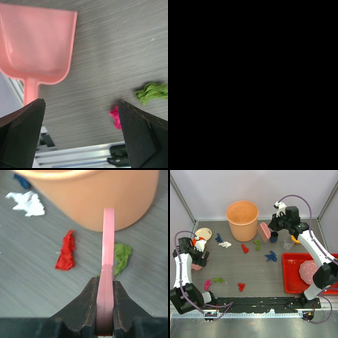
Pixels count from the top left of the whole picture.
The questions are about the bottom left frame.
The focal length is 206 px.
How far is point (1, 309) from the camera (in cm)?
45.8
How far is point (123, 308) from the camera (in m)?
0.089
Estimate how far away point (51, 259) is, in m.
0.460
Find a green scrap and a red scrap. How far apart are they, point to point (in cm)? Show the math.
Green scrap: at (122, 255), depth ≈ 41.7 cm
Red scrap: at (65, 250), depth ≈ 44.0 cm
Offset in the image plane ≈ 11.9 cm
Depth offset = 44.0 − 41.7 = 2.3 cm
Straight-line distance = √(offset in the image plane² + depth offset²) = √(11.9² + 2.3²) = 12.1 cm
